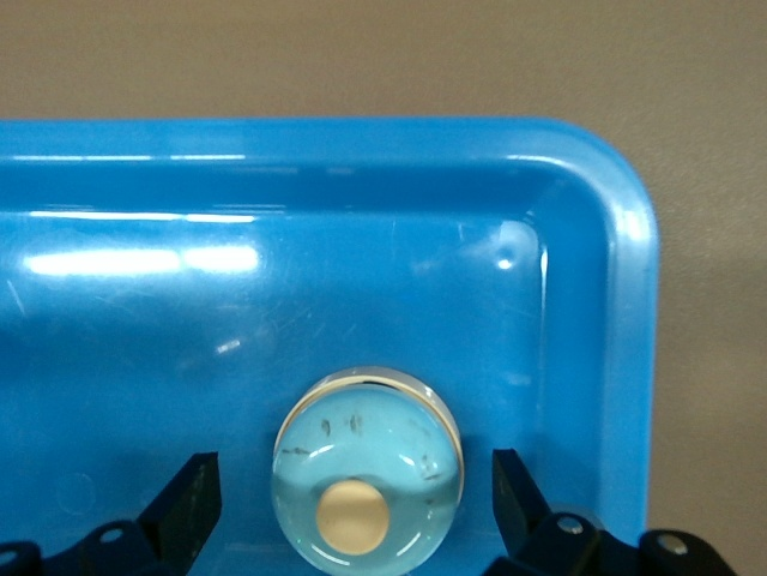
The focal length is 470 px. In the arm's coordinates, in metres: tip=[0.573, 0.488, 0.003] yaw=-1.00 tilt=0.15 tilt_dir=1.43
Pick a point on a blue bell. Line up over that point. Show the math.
Blue bell: at (366, 471)
Where the gripper would land: (355, 458)
Gap right in the image ≈ 0.009 m
Gap up in the image ≈ 0.011 m (measured parallel to the ground, though from here the point appears below the landing spot)
Image right, in the arm's axes = (cos(yaw), sin(yaw)) = (cos(-1.00), sin(-1.00)) = (0.540, -0.841)
Image up, in the arm's axes = (-sin(yaw), cos(yaw)) = (0.841, 0.540)
Move = gap right × image right + gap up × image up = 0.009 × (0.540, -0.841) + 0.011 × (0.841, 0.540) = (0.014, -0.002) m
Goal = tip + move = (0.573, 0.488) + (0.014, -0.002) = (0.587, 0.486) m
Distance to move = √(0.014² + (-0.002)²) = 0.014 m
Lined up to begin with (within 0.02 m)? 0.014 < 0.02, so yes
